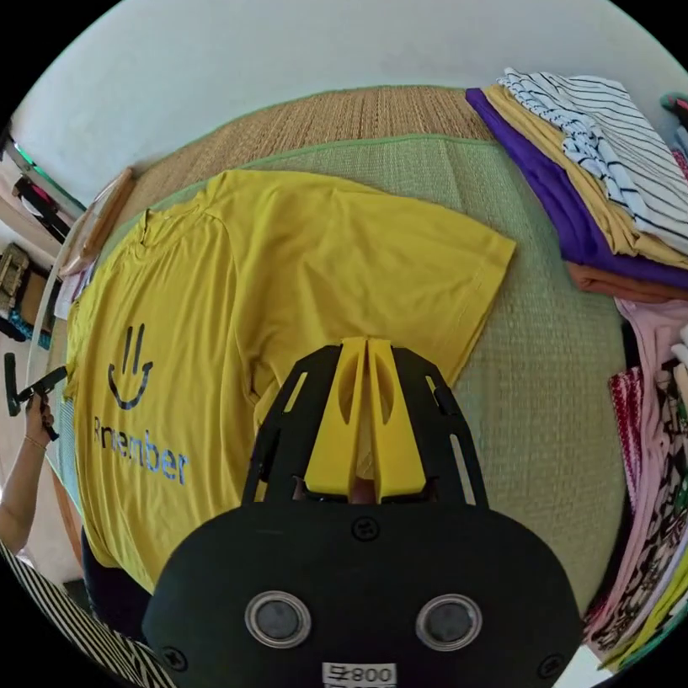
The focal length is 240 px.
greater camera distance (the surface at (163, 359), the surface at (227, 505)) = the surface at (163, 359)
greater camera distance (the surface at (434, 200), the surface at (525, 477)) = the surface at (434, 200)
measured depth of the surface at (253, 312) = 24 centimetres
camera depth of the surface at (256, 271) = 26 centimetres
